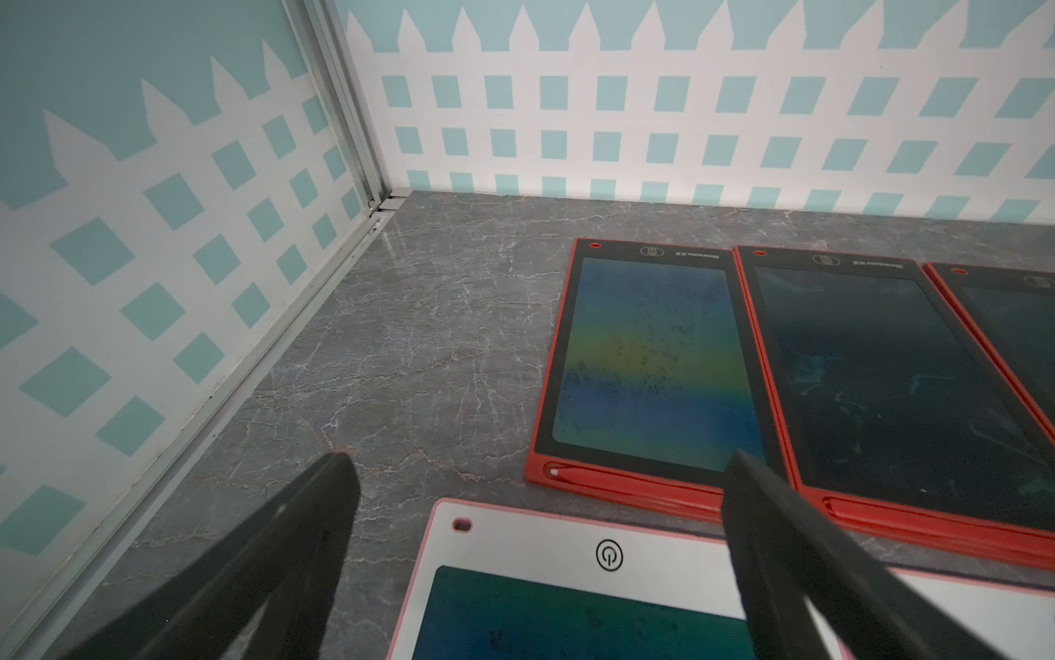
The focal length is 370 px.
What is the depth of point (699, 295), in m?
0.344
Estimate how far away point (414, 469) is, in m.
0.229
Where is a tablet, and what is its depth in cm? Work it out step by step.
Pixel: (654, 402)
Opposite edges: (552, 350), (766, 396)
Size in pixels = √((766 - 552)² + (396 - 350)²) = 219 px
Real size ≈ 15.3 cm
Depth = focal length · real size / size in pixels = 370 · 15.3 / 219 = 25.8 cm
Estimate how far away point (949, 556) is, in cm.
18.1
